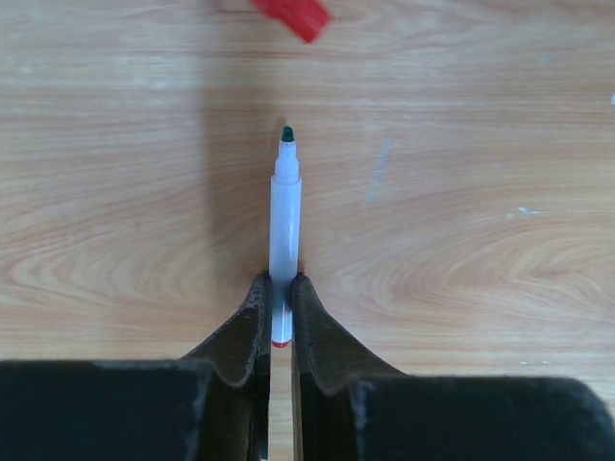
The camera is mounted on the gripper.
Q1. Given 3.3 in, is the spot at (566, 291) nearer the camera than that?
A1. No

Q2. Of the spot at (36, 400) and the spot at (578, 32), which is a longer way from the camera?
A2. My answer is the spot at (578, 32).

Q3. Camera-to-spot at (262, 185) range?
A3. Close to 5.1 in.

